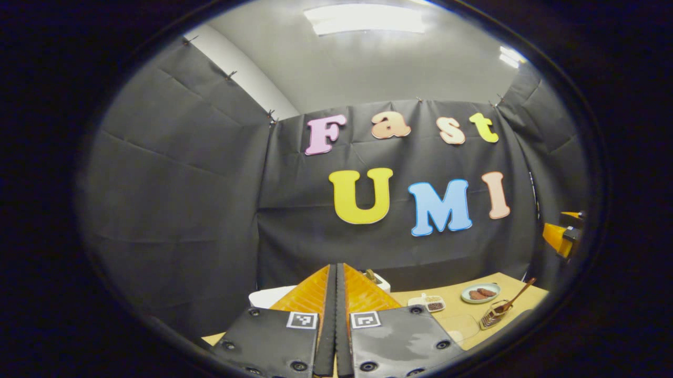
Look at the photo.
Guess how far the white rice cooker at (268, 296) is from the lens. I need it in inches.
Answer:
It's 12 inches away.
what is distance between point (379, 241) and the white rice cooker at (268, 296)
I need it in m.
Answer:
That's roughly 0.64 meters.
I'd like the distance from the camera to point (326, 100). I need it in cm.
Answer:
I'd say 261 centimeters.
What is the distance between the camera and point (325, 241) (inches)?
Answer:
Approximately 35 inches.
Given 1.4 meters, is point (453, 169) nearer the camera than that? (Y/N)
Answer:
Y.
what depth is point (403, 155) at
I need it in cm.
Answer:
91 centimeters or so.
